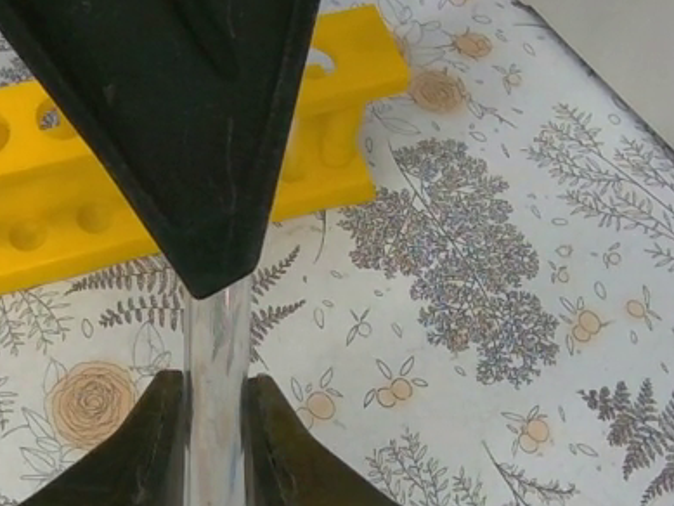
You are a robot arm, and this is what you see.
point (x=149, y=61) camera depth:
11 cm
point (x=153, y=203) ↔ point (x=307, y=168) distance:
25 cm
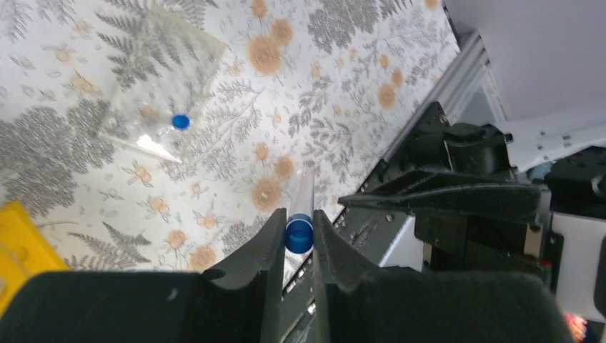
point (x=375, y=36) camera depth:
48 cm
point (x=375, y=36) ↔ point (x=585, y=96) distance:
46 cm
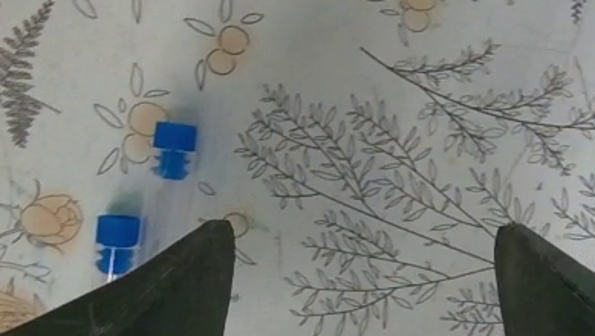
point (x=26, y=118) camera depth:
22 cm
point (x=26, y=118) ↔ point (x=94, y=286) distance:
6 cm
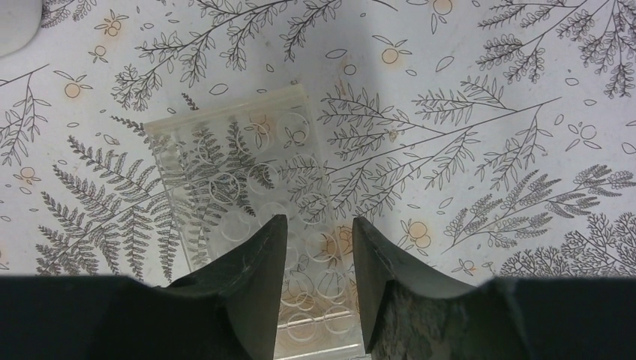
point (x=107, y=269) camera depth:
19 cm
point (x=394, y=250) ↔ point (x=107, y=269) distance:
18 cm
